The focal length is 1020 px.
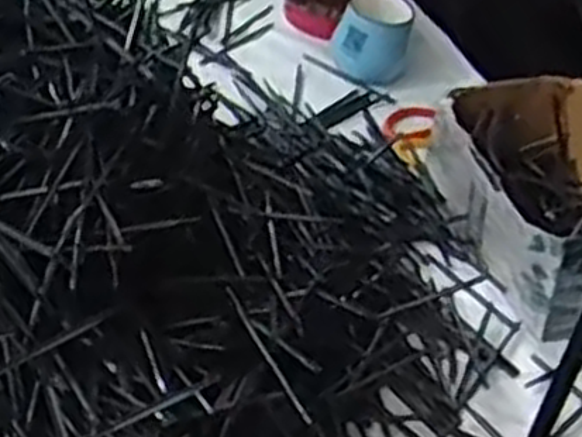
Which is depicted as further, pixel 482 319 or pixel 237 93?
pixel 237 93

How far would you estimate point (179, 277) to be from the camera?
2.689 ft

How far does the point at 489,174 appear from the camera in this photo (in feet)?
3.415

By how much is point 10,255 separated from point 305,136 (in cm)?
54.7

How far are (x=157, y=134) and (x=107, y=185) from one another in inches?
3.16

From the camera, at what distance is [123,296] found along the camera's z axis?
773 mm

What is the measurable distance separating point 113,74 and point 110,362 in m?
0.229

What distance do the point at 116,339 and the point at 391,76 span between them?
2.205 feet

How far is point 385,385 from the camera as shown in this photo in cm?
87.0

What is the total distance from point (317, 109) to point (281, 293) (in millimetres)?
453

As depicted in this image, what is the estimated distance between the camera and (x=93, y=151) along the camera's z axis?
751 millimetres

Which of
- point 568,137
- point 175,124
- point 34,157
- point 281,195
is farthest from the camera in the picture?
point 568,137

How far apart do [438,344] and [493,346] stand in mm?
57

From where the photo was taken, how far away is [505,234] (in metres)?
1.007

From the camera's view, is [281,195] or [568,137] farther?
[568,137]

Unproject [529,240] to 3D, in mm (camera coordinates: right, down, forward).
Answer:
(217, 21, 966)

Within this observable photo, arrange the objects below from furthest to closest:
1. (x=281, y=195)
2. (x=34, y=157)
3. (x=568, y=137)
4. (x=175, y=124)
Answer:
1. (x=568, y=137)
2. (x=281, y=195)
3. (x=175, y=124)
4. (x=34, y=157)

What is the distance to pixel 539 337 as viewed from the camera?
990 millimetres

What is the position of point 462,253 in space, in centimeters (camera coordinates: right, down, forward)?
(17.9, 3.7, 110.0)

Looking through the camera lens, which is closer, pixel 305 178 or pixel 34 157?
pixel 34 157

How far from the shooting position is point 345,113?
1.245 meters

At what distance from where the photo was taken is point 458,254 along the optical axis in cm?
110.0

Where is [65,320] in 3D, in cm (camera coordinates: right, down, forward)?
(-16.0, 7.3, 71.2)
